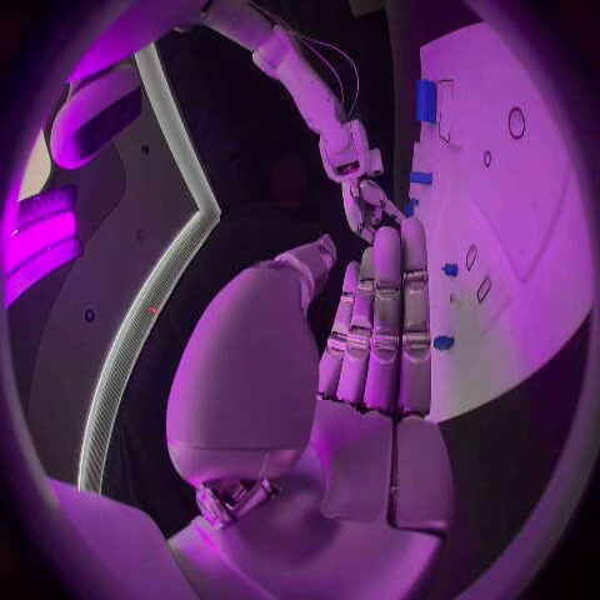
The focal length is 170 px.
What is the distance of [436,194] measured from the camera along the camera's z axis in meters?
0.192

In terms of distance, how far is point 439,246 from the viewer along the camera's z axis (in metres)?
0.206

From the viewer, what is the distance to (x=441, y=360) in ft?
0.628

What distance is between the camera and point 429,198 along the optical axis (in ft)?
0.711

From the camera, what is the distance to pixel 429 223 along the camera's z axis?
23.1 cm

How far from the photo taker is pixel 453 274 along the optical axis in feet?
0.547
